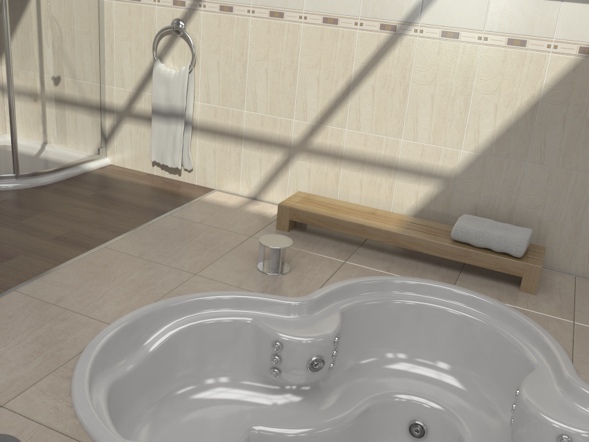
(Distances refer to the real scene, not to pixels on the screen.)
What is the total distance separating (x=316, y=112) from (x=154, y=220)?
102 centimetres

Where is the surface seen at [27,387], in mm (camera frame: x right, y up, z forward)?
(-797, -496, 1854)

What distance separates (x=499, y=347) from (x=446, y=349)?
261 mm

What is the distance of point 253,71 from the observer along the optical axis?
3.35m

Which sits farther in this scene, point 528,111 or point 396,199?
point 396,199

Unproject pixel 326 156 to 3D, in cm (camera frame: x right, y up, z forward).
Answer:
(17, 35, 332)

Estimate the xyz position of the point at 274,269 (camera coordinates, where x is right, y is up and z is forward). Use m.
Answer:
(-0.09, -0.21, 2.71)

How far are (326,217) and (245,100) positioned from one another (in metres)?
0.87

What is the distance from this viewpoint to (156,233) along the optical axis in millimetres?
2994

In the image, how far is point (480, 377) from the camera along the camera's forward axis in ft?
8.62

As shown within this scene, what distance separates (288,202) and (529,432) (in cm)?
158

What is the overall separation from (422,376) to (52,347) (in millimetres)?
1549

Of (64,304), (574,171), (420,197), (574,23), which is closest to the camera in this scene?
(64,304)

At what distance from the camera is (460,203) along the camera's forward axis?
3.09 metres

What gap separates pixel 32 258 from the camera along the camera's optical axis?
2639mm

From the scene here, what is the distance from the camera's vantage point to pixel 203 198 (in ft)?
11.5

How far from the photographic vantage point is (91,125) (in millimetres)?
3757

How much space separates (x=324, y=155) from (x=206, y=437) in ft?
5.32

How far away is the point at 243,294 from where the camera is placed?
246 cm

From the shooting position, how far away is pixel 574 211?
113 inches

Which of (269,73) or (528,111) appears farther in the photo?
(269,73)

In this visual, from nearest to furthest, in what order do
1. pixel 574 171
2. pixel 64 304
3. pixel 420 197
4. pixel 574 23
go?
pixel 64 304, pixel 574 23, pixel 574 171, pixel 420 197

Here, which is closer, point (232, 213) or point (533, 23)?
point (533, 23)
